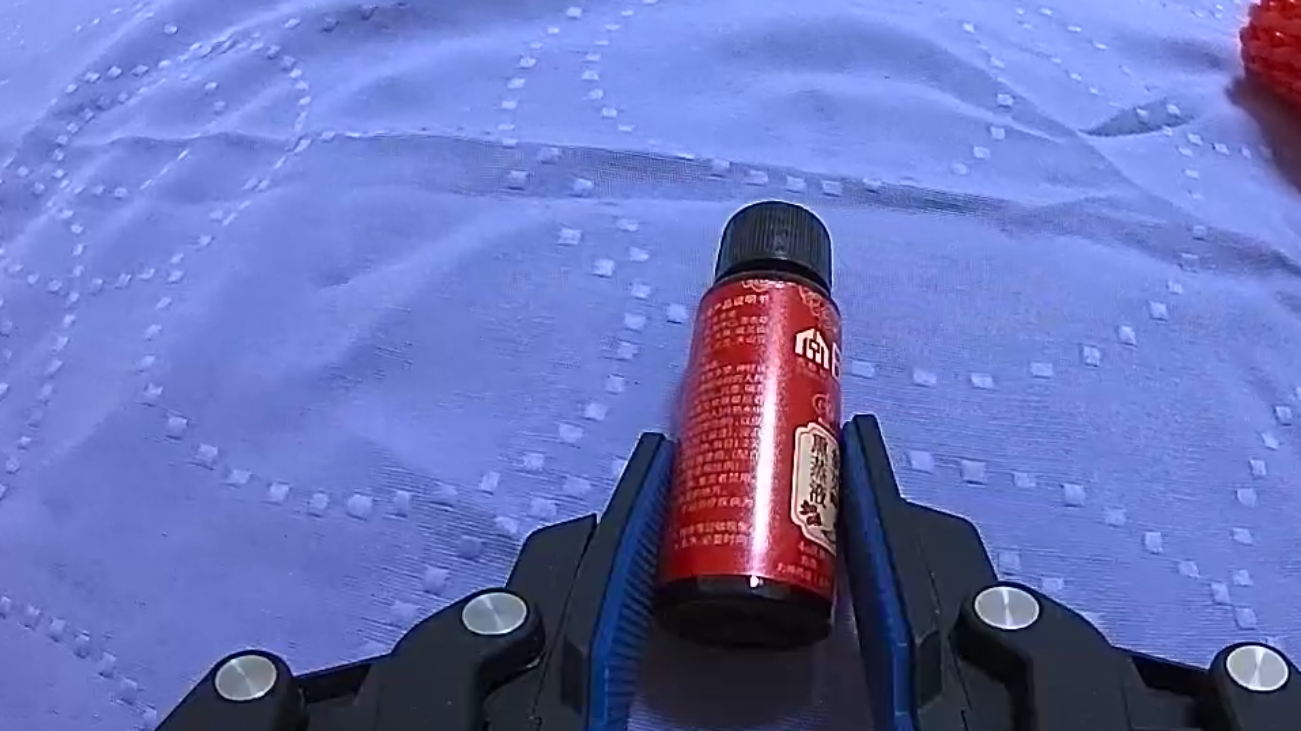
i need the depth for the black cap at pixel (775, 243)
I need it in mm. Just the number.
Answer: 133
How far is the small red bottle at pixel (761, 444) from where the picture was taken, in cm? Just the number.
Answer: 11
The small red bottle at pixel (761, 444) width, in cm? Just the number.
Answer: 2
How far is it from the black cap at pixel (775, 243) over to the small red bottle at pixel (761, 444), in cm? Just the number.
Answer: 4
